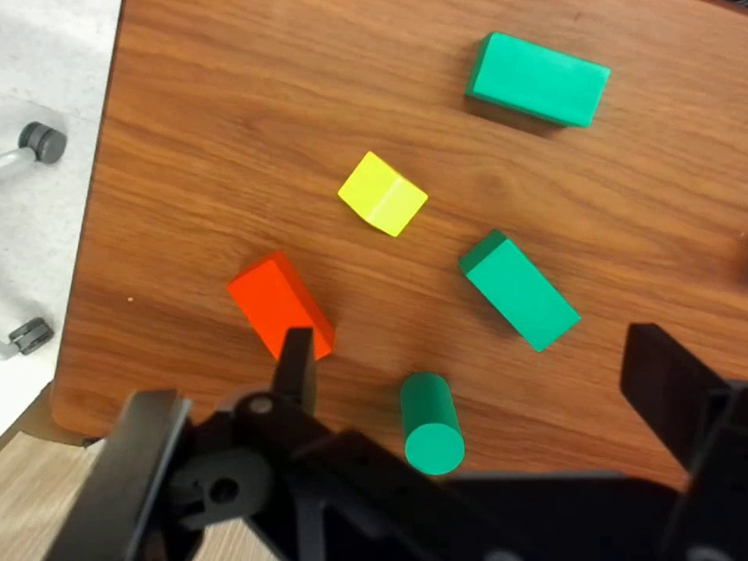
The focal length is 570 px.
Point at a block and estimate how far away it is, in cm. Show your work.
Pixel: (529, 79)
Endpoints: (475, 61), (598, 101)
Span in the image = √((598 − 475)² + (101 − 61)²) = 129 px
Physical span ≈ 6.4 cm
Depth = focal length × physical span / span in the image = 570 × 6.4 / 129 = 28.3 cm
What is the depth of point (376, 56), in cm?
31.0
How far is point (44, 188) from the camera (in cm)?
118.7
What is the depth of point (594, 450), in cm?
36.8
